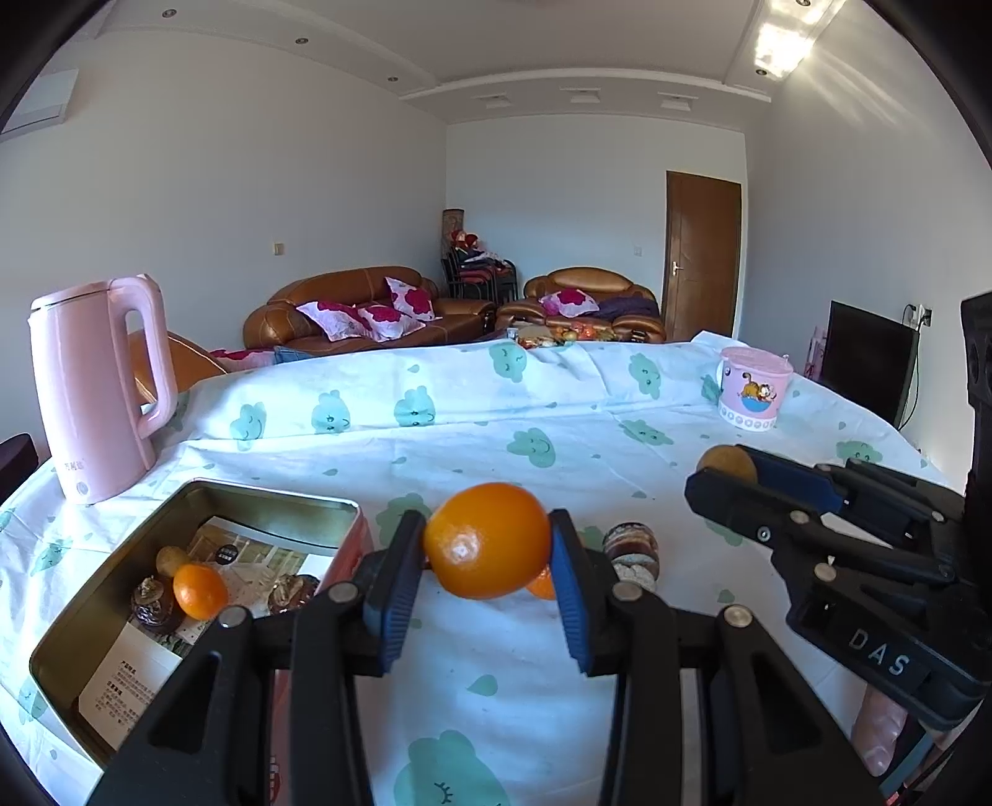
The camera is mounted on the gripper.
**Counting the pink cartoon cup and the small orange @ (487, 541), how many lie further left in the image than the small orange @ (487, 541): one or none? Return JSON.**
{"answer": "none"}

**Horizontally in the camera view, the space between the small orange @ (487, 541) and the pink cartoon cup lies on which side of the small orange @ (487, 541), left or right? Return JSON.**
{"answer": "right"}

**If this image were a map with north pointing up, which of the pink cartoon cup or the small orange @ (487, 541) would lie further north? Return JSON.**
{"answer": "the pink cartoon cup"}

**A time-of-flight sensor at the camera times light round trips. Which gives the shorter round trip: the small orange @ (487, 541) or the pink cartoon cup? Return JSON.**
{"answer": "the small orange"}

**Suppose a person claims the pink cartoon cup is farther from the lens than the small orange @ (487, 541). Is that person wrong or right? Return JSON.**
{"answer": "right"}

